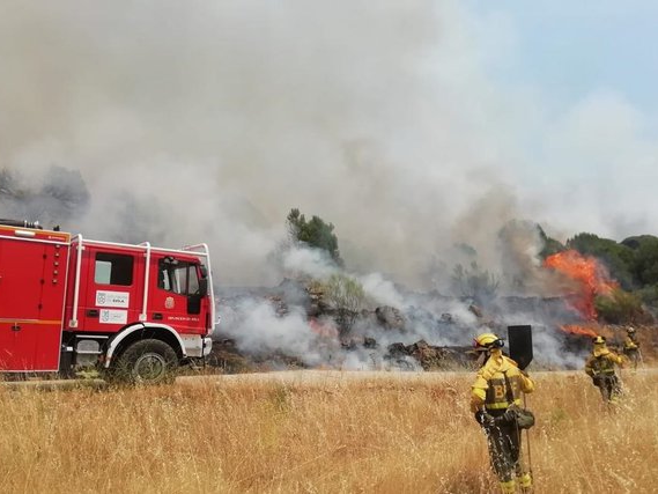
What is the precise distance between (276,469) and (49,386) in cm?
588

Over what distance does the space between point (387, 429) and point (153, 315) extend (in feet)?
18.2

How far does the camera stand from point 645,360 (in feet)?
68.0

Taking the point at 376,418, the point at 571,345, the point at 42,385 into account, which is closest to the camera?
the point at 376,418

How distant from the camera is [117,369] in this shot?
9483 millimetres

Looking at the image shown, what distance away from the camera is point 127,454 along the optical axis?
5.33 m

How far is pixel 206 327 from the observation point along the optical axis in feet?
35.6

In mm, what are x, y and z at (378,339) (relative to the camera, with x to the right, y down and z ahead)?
(1900, 3532, 20377)

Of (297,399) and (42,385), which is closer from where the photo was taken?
(297,399)

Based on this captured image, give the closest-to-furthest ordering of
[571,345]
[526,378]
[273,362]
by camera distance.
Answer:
1. [526,378]
2. [273,362]
3. [571,345]

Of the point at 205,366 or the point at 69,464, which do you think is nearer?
the point at 69,464

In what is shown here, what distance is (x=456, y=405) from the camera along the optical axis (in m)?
8.18

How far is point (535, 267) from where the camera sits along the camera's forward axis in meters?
30.2

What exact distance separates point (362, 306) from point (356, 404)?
46.6 feet

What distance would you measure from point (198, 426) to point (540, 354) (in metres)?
18.4

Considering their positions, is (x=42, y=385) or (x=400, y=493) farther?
(x=42, y=385)

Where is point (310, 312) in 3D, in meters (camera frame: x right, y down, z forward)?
(-0.63, 2.29, 18.60)

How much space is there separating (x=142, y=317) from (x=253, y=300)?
6569 mm

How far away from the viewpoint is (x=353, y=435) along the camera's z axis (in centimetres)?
646

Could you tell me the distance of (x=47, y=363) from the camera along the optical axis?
9.10m

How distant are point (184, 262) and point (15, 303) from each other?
2.99 m

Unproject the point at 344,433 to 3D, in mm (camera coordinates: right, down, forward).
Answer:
(185, 2271, 6532)

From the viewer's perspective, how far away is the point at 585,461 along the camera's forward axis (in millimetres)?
5248
